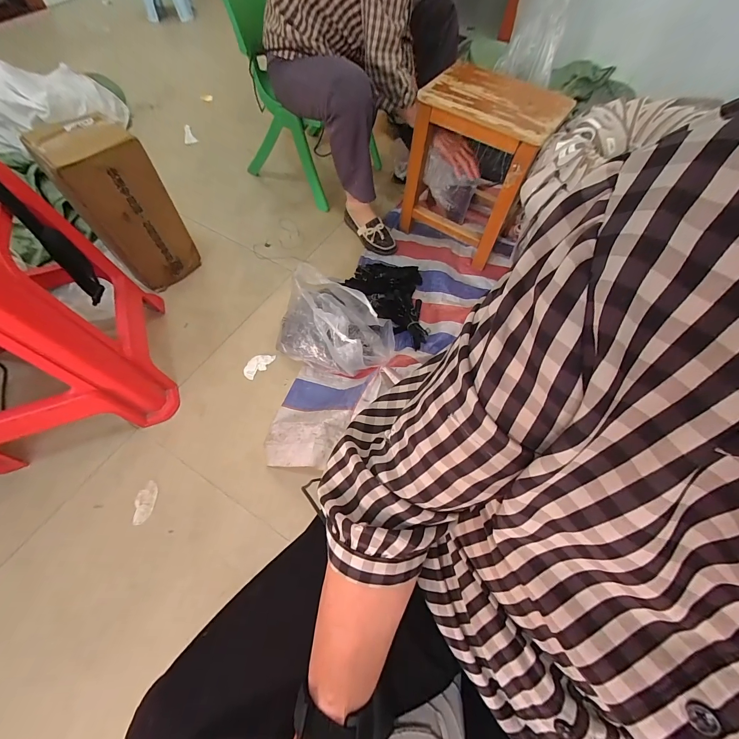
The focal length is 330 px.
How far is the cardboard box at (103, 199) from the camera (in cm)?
84.4
